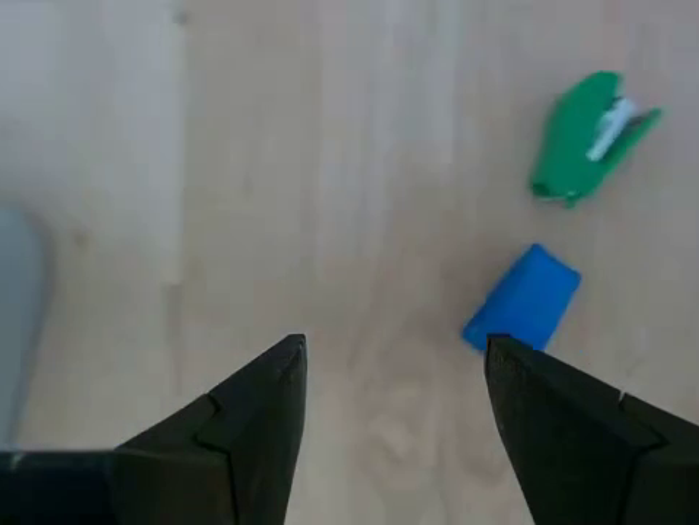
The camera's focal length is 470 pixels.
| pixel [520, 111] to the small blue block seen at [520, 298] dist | 6.2 centimetres |
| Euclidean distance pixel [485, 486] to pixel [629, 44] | 15.5 centimetres |
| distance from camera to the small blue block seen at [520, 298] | 13.9 centimetres |
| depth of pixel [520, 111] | 15.5 centimetres |
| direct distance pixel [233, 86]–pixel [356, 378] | 10.9 centimetres |
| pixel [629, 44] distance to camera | 15.1 centimetres |
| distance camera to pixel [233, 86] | 16.1 centimetres |
